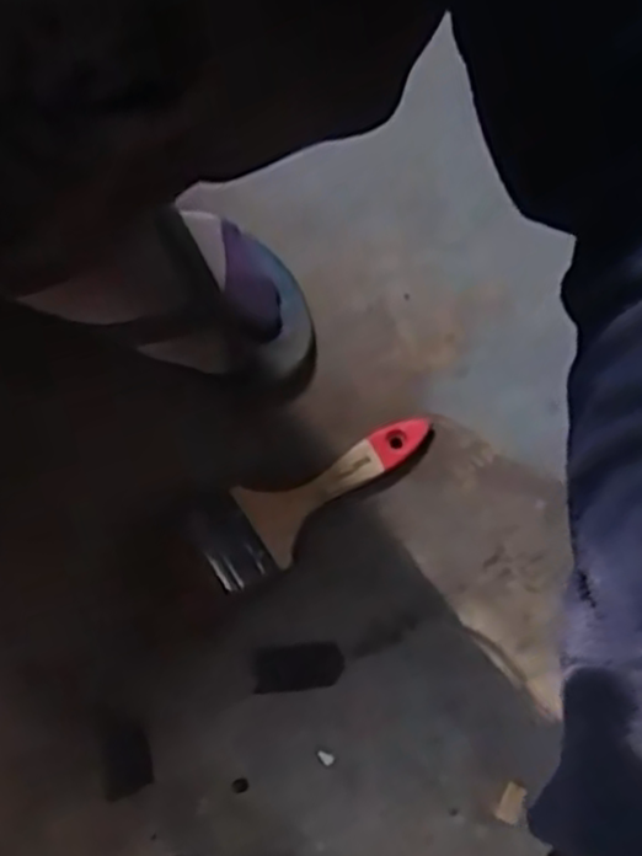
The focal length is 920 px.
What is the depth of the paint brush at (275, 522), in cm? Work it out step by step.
Opposite edges: (187, 528), (432, 429)
True span parallel to the image plane ≈ 16.0 cm
Apparent span = sqrt((432 - 187)^2 + (528 - 429)^2) = 264 px
Distance from the camera = focal length * true span / apparent span = 920 * 16.0 / 264 = 55.8 cm
